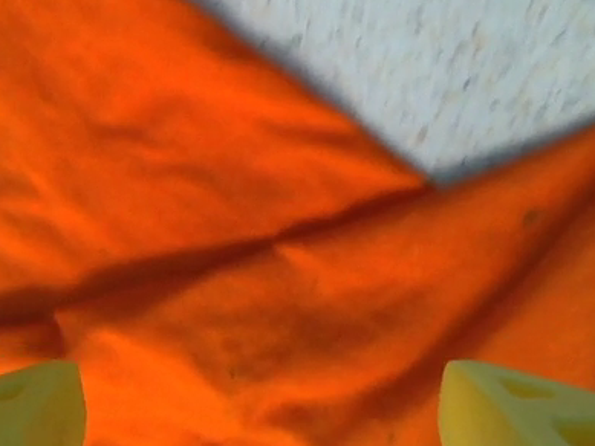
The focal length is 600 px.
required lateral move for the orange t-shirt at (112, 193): left
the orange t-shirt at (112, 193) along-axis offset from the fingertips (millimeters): 159
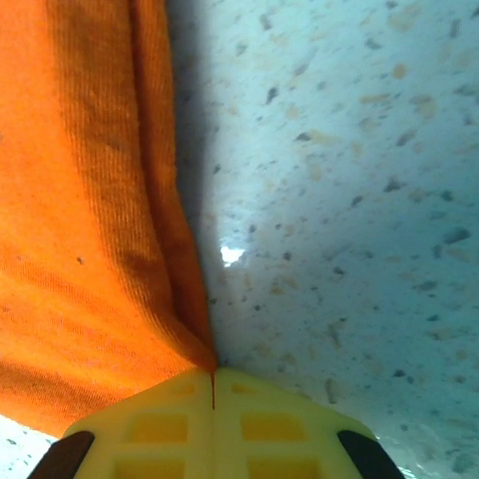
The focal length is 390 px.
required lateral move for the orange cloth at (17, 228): left
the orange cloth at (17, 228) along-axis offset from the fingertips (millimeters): 21
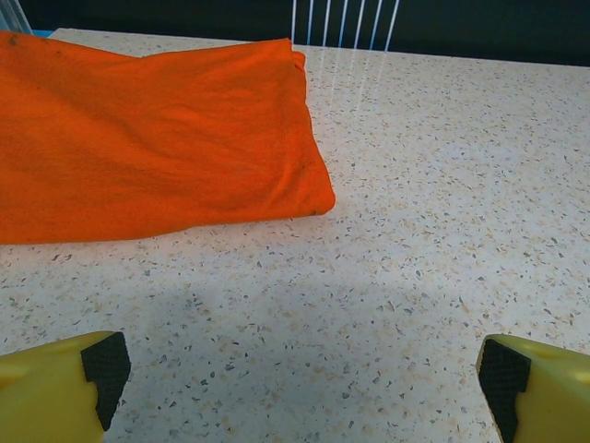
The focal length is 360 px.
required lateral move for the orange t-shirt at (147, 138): left
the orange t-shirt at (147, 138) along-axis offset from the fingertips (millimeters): 168
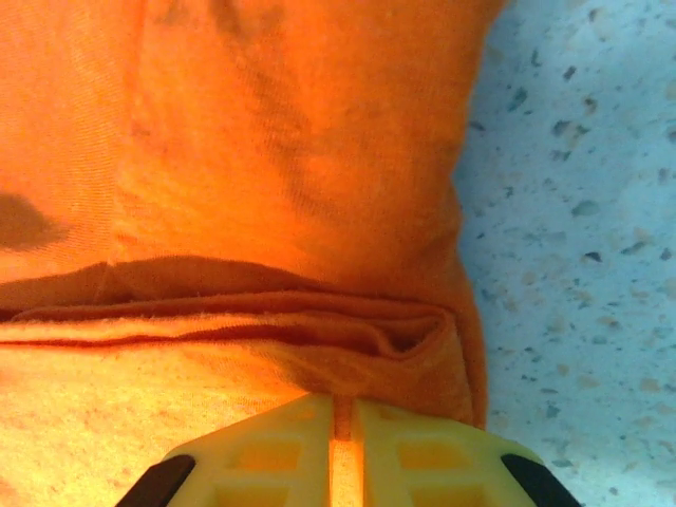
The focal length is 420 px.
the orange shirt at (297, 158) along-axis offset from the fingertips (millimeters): 6
